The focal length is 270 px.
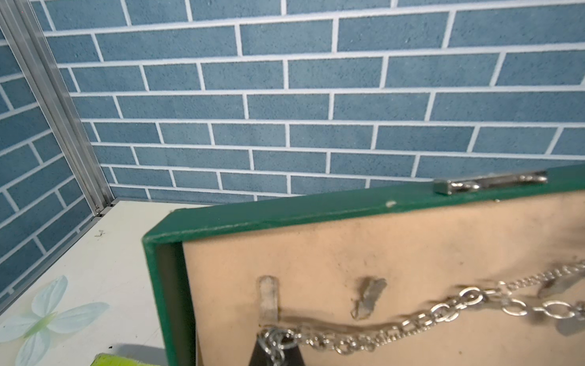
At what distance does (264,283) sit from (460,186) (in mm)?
73

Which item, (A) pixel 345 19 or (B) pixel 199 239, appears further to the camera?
(A) pixel 345 19

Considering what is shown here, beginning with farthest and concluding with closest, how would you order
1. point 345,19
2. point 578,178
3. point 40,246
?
point 40,246 → point 345,19 → point 578,178

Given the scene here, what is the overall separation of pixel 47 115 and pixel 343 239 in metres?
0.529

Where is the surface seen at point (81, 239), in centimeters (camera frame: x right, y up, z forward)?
(-33.0, -8.2, 39.4)

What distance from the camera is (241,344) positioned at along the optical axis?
0.344 feet

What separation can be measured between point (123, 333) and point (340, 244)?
29.6 centimetres

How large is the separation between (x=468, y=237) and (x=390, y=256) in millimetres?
27

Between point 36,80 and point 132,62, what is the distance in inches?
6.03

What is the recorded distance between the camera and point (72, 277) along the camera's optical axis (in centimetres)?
33.5

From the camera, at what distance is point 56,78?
39.3cm

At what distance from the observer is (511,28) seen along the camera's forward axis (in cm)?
30.8

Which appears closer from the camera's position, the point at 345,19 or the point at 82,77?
the point at 345,19

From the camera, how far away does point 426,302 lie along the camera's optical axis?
0.105 metres

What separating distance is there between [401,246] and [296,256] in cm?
3.8

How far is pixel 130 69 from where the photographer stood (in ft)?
1.242

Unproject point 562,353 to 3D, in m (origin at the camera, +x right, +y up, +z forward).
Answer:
(0.108, -0.063, 0.113)

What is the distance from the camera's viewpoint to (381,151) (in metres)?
0.393

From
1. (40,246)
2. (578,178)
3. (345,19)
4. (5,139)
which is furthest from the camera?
(40,246)

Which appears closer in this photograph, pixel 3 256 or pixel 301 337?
pixel 301 337

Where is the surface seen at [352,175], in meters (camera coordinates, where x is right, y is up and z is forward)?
(0.091, 0.010, 0.419)

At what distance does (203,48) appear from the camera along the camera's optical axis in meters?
0.351

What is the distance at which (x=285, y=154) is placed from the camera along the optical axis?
41.8cm
